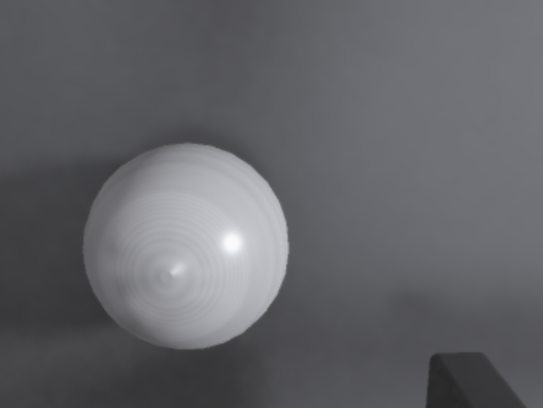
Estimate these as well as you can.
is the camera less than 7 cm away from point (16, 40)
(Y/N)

N.

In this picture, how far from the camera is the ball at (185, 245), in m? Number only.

0.098

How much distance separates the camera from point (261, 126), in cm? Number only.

13.3

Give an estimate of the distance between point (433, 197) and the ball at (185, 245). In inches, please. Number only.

2.4

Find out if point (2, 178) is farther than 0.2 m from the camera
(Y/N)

N.

